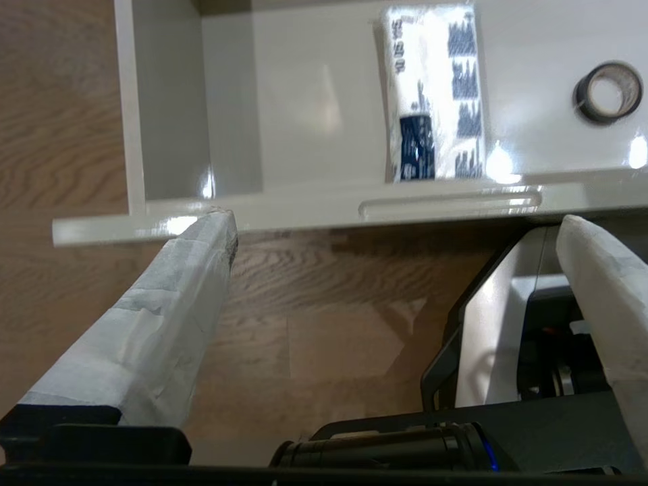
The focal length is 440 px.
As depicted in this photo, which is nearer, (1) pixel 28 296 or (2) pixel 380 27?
(2) pixel 380 27

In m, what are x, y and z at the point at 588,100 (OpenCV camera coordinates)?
(0.278, -0.150, 0.437)

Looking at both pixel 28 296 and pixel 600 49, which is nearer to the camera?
pixel 600 49

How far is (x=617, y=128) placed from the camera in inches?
17.59

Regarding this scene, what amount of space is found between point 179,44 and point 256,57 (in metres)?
0.089

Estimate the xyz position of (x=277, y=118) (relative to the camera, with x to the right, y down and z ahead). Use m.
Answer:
(-0.051, -0.139, 0.497)

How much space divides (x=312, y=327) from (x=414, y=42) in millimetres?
581

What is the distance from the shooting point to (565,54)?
1.492 ft

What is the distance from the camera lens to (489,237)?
829 mm

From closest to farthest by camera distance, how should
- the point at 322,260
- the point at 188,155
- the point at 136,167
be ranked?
1. the point at 136,167
2. the point at 188,155
3. the point at 322,260

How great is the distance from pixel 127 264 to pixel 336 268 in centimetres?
43.5

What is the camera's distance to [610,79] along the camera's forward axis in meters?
0.447

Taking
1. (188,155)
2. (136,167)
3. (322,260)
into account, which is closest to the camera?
(136,167)

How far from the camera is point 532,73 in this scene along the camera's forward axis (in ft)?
1.509

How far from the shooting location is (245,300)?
895mm

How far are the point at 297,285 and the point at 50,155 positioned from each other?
1.979 feet

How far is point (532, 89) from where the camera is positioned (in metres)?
0.460

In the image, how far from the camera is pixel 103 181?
96.2cm

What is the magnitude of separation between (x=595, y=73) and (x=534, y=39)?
0.244 ft

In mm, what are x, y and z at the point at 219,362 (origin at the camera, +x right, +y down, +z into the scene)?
(-210, 241, 900)

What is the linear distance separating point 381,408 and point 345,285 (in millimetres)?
250

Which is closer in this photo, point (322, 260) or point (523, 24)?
point (523, 24)

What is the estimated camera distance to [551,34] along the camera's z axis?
45.7 centimetres
